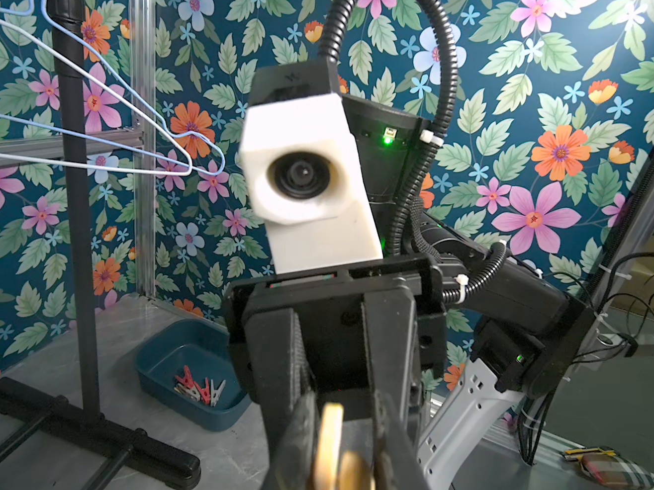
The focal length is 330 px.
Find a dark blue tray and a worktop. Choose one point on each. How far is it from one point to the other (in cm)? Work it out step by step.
Dark blue tray: at (157, 361), depth: about 71.8 cm
Worktop: at (18, 418), depth: about 56.7 cm
Offset in the image plane: about 15.7 cm
Depth offset = 71.8 - 56.7 = 15.1 cm
Straight-line distance = sqrt(offset in the image plane^2 + depth offset^2) = sqrt(15.7^2 + 15.1^2) = 21.8 cm
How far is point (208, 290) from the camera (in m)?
0.91
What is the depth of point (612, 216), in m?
0.58
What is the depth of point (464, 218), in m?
0.65
